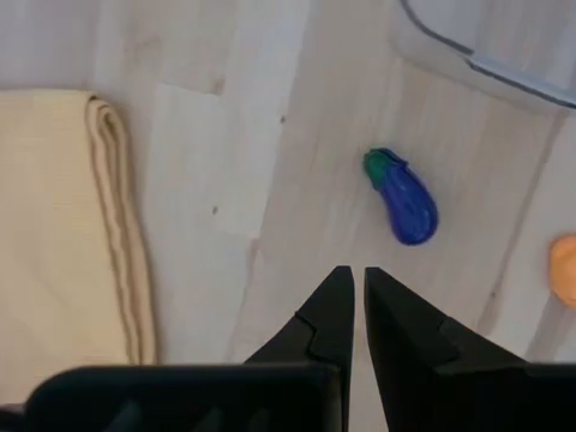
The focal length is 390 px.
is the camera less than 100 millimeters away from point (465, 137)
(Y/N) N
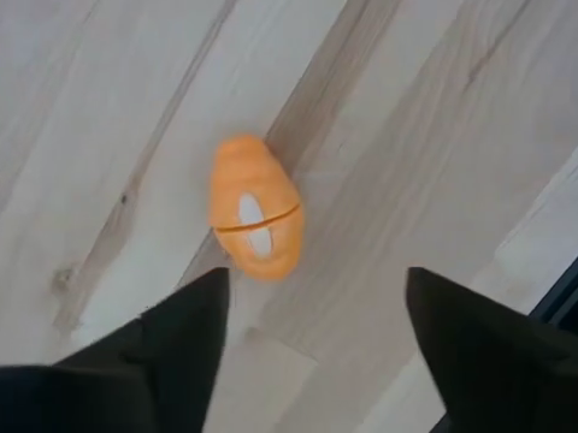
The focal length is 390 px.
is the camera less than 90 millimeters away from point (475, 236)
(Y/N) N
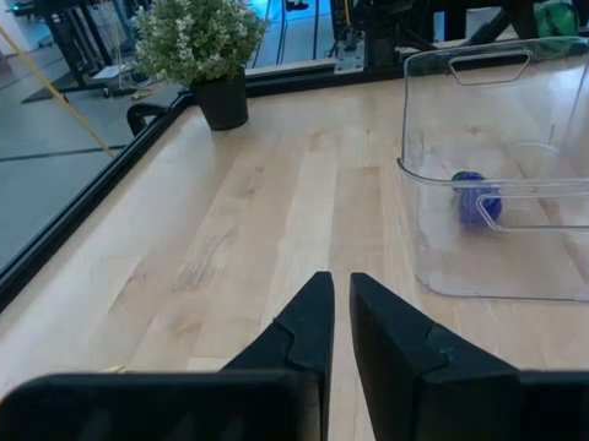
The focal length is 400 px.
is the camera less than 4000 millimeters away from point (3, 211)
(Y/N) Y
